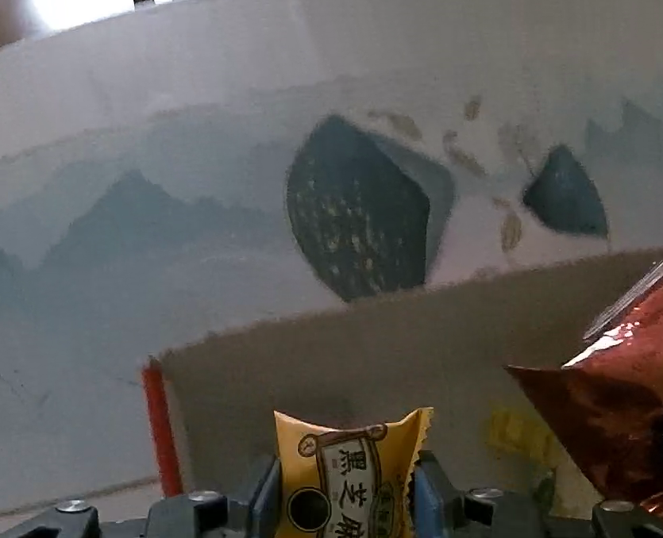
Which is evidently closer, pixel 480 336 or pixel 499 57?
pixel 480 336

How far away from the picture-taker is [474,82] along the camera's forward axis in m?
0.502

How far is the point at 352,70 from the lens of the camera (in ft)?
1.642

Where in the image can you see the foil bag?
(637,401)

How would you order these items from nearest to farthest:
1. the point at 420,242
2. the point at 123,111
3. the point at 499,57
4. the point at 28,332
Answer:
the point at 28,332, the point at 420,242, the point at 123,111, the point at 499,57

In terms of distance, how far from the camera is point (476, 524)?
97 mm

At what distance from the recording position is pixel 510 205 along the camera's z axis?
0.428 meters

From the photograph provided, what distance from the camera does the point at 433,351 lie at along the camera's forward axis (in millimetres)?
309

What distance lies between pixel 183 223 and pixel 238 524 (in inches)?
12.86

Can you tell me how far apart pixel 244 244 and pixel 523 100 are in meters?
0.280

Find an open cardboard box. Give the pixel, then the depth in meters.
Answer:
(352, 345), 0.278 meters

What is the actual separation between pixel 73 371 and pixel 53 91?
0.919ft

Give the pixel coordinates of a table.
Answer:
[113, 274]

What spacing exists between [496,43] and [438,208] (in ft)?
0.748

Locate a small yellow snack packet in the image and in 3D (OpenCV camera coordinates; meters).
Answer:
[344,496], at (0.003, 0.055, 0.137)

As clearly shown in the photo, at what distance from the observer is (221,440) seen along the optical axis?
31.7 centimetres

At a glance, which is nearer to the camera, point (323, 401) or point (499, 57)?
point (323, 401)

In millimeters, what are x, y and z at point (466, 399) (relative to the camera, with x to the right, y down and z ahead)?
(80, 77, 341)

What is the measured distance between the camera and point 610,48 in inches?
21.80

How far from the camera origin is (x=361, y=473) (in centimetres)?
13.8

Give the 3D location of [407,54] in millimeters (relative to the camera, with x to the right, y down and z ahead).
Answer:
(68, -197, 517)
